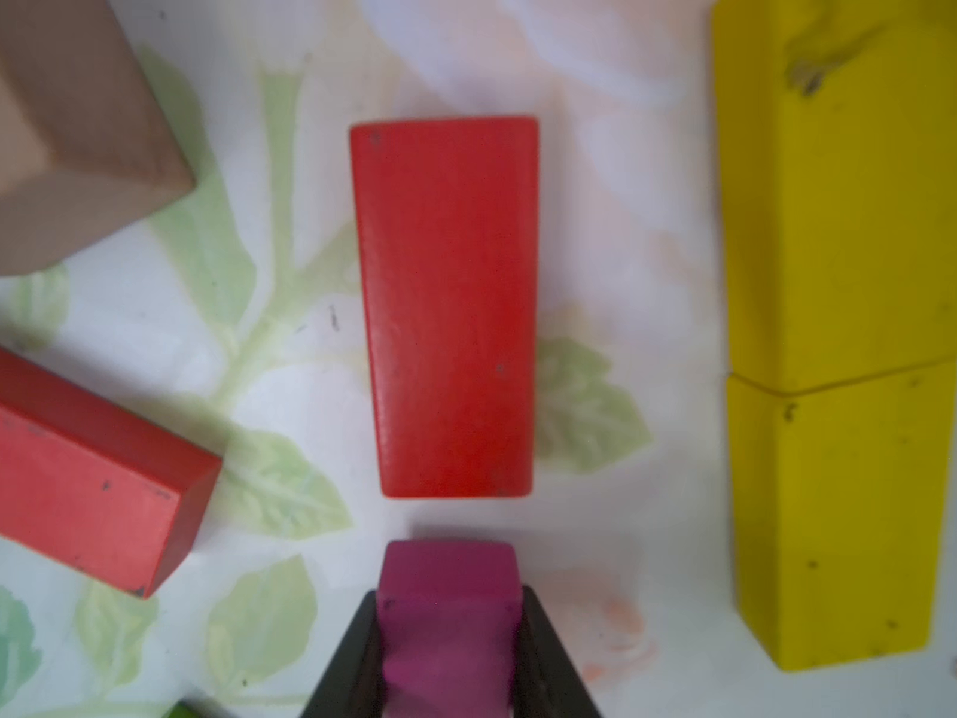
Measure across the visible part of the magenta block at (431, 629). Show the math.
Real size ≈ 2.7 cm
Endpoints: (380, 629), (517, 629)
Size in pixels = 517 − 380 = 137 px
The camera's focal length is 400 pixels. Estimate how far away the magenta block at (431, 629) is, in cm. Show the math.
Depth = focal length × real size / size in pixels = 400 × 2.7 / 137 = 7.9 cm
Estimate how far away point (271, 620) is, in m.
0.109
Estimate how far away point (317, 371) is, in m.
0.089
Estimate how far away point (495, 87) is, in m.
0.072
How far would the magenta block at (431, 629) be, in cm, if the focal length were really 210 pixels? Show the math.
Depth = focal length × real size / size in pixels = 210 × 2.7 / 137 = 4.1 cm
